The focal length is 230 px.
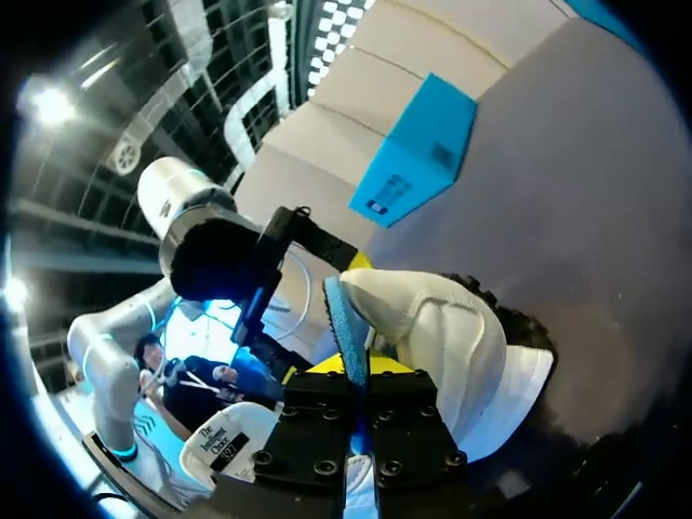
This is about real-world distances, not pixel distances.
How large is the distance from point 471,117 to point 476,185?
26.6cm

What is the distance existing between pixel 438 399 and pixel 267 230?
0.163m

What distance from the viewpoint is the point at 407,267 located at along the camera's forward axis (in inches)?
15.36

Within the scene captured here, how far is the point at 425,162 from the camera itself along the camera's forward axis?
13.76 inches

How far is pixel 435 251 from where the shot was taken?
0.314 metres

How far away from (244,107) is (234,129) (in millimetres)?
579

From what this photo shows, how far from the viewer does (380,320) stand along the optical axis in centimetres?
9.9

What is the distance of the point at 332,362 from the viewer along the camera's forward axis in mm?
97

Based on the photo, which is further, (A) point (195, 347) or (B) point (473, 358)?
(A) point (195, 347)

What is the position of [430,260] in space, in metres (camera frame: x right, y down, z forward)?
(0.099, -0.009, 0.315)

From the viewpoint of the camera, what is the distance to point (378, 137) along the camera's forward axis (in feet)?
6.712

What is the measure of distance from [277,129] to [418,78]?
1.511m

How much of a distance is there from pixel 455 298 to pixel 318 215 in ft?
6.085

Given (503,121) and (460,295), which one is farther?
(503,121)

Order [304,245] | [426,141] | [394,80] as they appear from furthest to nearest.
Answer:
[394,80] → [426,141] → [304,245]

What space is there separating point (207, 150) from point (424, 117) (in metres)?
5.866

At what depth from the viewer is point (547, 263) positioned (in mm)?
124

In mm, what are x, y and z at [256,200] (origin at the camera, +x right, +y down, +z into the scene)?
(-912, -573, 1783)

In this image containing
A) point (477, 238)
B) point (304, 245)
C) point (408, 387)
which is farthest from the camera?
point (477, 238)

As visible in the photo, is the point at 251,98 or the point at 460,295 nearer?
the point at 460,295

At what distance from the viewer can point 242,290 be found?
17.5 centimetres

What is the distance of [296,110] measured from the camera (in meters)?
1.833

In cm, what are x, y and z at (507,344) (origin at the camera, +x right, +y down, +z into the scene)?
(7.9, 4.2, 10.0)
